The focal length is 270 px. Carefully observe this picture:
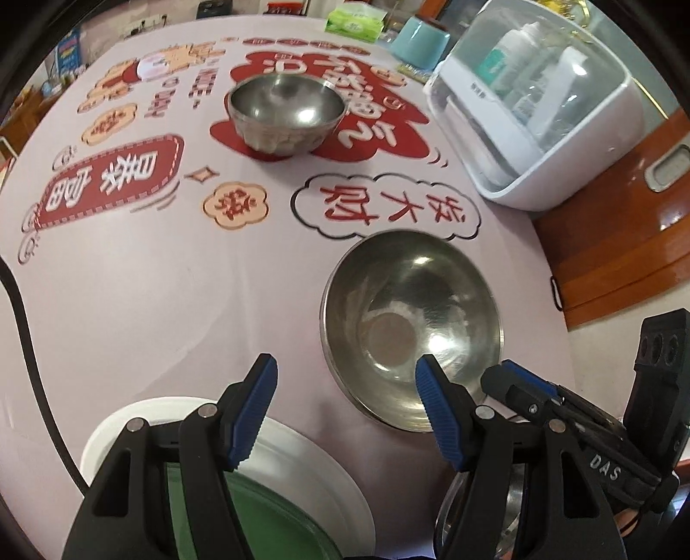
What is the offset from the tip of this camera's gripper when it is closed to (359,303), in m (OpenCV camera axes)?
(0.010, -0.029, 0.025)

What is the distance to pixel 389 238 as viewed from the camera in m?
0.16

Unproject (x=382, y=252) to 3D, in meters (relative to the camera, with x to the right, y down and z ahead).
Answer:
(0.023, -0.024, 0.156)

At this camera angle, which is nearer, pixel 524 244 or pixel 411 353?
pixel 411 353

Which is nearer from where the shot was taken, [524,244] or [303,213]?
[303,213]

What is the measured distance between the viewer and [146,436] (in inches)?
2.24

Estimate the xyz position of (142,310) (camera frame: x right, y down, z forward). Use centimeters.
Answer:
(-14.9, 1.3, 15.6)

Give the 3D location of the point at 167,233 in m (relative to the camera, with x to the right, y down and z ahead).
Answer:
(-0.144, -0.049, 0.179)

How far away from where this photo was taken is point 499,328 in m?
0.15

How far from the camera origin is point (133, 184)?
0.18 metres

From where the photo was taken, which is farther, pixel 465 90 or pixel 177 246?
pixel 465 90

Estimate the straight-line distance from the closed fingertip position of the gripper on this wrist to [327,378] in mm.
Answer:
59

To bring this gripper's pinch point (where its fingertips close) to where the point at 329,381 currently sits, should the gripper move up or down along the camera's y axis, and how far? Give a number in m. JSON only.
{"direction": "down", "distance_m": 0.029}

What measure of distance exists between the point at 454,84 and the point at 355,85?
151 millimetres

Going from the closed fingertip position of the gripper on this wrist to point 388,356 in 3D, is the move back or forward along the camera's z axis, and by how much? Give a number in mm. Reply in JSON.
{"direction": "forward", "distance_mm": 34}

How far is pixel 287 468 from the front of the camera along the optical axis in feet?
0.47

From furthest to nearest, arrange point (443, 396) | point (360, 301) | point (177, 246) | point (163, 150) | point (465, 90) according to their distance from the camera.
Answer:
1. point (465, 90)
2. point (163, 150)
3. point (177, 246)
4. point (360, 301)
5. point (443, 396)

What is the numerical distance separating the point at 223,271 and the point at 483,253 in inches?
10.39

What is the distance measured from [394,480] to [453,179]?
33.5 centimetres

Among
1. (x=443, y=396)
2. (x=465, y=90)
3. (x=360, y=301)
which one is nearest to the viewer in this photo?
(x=443, y=396)

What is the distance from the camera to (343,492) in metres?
0.14

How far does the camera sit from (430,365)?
104mm

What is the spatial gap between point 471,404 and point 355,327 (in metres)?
0.09

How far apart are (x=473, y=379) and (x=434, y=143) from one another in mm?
318

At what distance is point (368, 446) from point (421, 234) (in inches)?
6.10

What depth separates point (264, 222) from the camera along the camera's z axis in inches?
8.10

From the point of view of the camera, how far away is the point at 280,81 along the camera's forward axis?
20.0 centimetres
